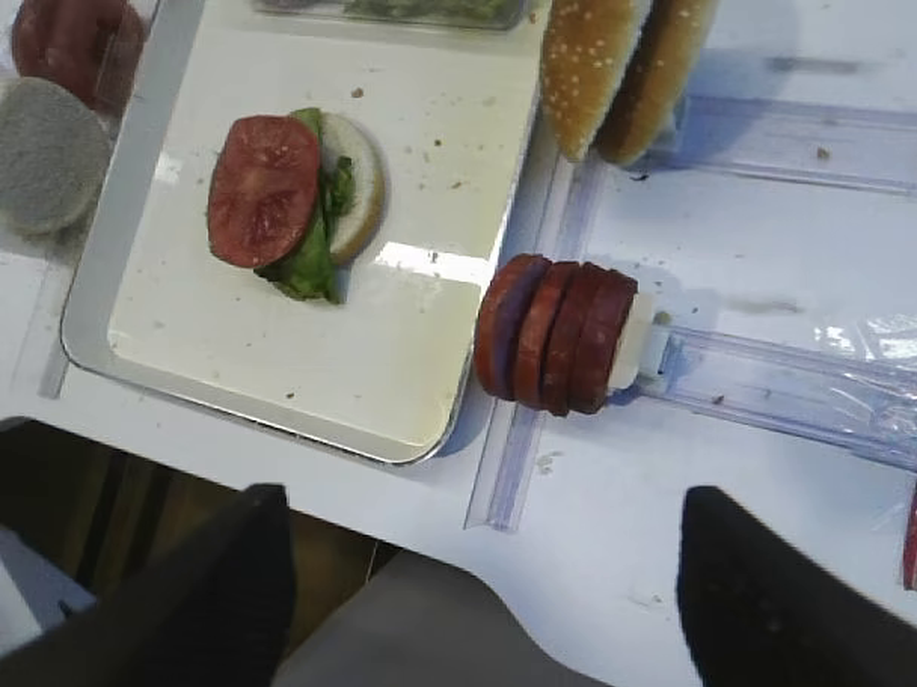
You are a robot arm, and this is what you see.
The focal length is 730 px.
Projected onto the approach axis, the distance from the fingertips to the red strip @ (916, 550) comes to 0.137 metres.
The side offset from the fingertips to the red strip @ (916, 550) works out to 0.167 metres to the right.
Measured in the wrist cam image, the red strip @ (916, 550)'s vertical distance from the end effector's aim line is 0.108 metres down.
